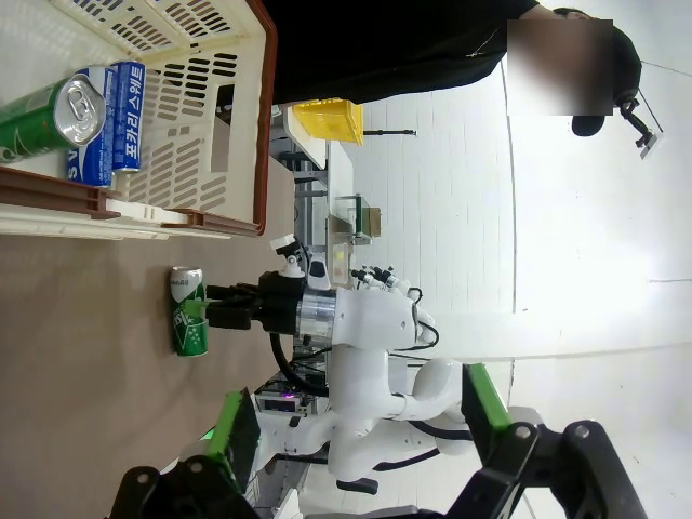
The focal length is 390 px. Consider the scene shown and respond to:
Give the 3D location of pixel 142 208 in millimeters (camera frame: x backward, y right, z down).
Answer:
(-212, -123, -35)

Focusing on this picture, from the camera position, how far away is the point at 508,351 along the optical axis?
4.291m

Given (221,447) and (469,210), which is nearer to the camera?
(221,447)

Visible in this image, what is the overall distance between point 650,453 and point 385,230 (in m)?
4.399

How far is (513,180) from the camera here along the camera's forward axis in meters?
4.259

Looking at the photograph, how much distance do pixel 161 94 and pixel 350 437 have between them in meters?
0.912

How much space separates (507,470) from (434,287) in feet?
14.835

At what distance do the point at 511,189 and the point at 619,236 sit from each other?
1.492 meters

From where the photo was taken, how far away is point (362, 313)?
56.3 centimetres

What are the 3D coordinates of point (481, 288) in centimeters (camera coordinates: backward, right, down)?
(-437.1, 157.0, 25.9)

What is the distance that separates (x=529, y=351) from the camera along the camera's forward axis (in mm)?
4230

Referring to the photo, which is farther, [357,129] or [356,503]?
[356,503]

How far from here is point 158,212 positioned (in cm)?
23.3

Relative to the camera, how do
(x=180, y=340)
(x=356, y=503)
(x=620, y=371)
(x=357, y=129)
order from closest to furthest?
(x=180, y=340)
(x=357, y=129)
(x=356, y=503)
(x=620, y=371)

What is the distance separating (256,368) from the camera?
916 mm

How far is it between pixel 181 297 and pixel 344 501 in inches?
152.95

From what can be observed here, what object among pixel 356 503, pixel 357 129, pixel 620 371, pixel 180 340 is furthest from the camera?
pixel 620 371

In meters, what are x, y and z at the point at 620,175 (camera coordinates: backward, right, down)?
(-3.905, 3.354, -1.105)

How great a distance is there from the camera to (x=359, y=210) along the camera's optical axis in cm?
274.9

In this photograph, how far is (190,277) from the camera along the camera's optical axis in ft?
1.825

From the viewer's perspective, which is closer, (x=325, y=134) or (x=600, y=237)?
(x=325, y=134)

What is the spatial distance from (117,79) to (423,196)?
435.4cm

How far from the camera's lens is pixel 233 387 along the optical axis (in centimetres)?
77.4
